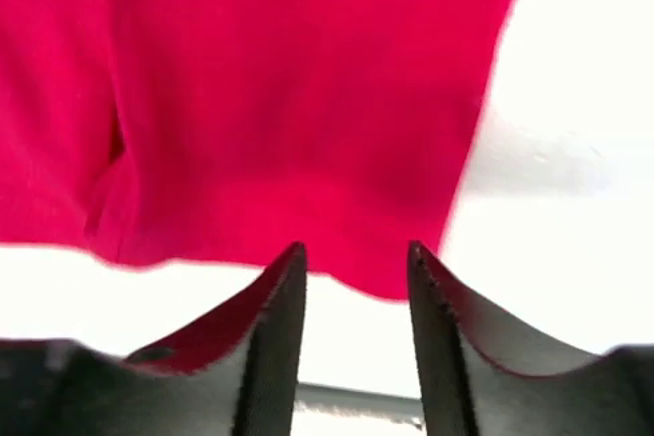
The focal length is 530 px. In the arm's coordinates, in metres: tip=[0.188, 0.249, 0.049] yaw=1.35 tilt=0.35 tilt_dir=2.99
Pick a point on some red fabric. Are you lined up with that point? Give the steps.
Red fabric: pixel (202, 56)
Spot straight below the gripper: (362, 177)
Offset right in the image ~ -0.049 m
Offset up in the image ~ 0.043 m
Image right, in the arm's axes = (cos(yaw), sin(yaw)) = (cos(1.35), sin(1.35)) = (0.219, 0.976)
Image up, in the arm's axes = (-sin(yaw), cos(yaw)) = (-0.976, 0.219)
Move = offset right * image right + offset up * image up = -0.049 * (0.219, 0.976) + 0.043 * (-0.976, 0.219) = (-0.053, -0.038) m
Goal = tip + move = (0.188, 0.249) + (-0.053, -0.038) = (0.135, 0.211) m
Distance to move = sqrt((-0.053)**2 + (-0.038)**2) = 0.065 m
Lined up (within 0.02 m)? 0.065 >= 0.02, so no
